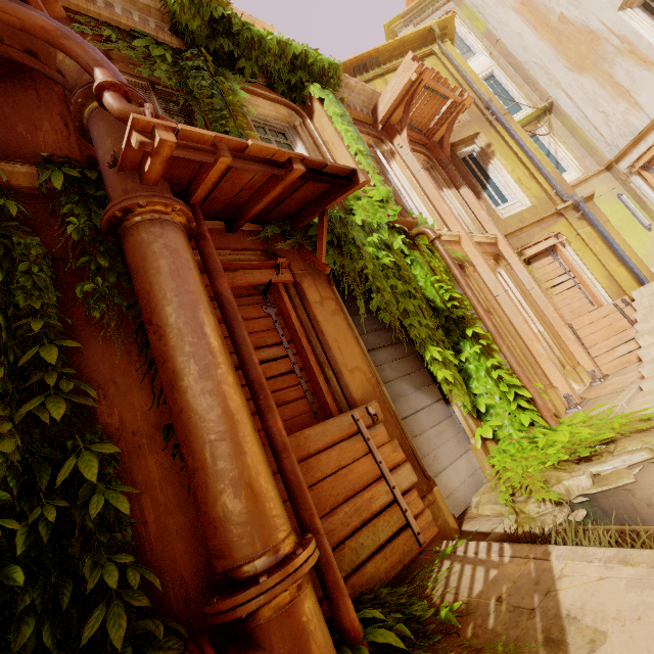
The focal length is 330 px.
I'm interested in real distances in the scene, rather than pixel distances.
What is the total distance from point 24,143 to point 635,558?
5.96 meters

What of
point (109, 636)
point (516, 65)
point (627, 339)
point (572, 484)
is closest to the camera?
point (109, 636)

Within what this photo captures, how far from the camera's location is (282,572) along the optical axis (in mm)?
1804

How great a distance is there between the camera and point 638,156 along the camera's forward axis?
1145cm

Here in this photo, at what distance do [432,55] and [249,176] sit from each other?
1331 cm

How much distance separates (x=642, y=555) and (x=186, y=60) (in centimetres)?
831

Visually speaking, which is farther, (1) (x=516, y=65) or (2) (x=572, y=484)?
(1) (x=516, y=65)

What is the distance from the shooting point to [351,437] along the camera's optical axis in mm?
3629

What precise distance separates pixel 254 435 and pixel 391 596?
202cm

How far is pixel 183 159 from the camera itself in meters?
2.74

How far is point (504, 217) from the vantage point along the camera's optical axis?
33.7 feet

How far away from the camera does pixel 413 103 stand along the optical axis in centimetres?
927

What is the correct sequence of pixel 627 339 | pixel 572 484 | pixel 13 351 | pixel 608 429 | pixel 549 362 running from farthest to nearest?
1. pixel 627 339
2. pixel 549 362
3. pixel 608 429
4. pixel 572 484
5. pixel 13 351

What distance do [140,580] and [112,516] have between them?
0.43 metres

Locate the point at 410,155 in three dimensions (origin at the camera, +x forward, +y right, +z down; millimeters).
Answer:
(8852, 2254, -4633)

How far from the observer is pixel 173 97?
18.2ft

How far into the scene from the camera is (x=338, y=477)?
3320 millimetres

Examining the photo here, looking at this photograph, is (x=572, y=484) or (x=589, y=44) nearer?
(x=572, y=484)

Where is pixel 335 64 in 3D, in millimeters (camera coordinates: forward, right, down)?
(7461, 198, -5980)

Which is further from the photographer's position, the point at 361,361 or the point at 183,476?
the point at 361,361

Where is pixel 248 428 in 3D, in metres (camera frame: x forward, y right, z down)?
(2.25, -0.54, 0.70)

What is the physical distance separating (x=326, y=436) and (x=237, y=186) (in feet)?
9.12

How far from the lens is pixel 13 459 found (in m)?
1.79
